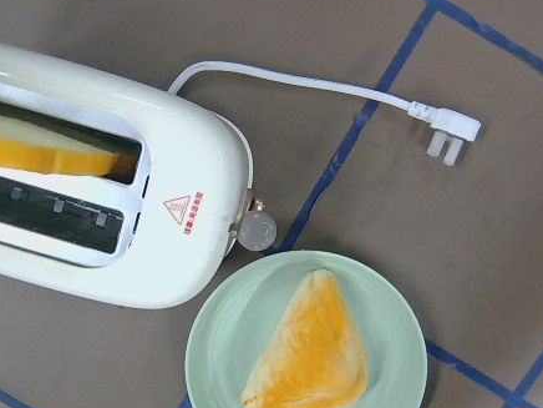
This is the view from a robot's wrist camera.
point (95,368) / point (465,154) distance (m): 0.363
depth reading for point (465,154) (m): 0.483
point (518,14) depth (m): 0.475
